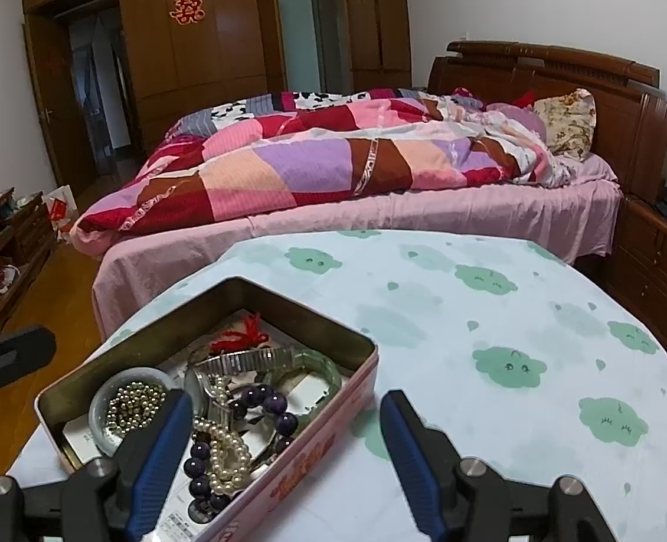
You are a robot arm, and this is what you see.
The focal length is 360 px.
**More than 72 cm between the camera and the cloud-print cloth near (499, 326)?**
No

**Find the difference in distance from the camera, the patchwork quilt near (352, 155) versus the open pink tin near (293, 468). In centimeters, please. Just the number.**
79.2

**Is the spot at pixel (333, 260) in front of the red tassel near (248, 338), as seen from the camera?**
No

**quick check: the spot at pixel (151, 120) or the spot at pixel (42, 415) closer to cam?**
spot at pixel (42, 415)

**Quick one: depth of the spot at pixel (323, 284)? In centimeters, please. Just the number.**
36.6

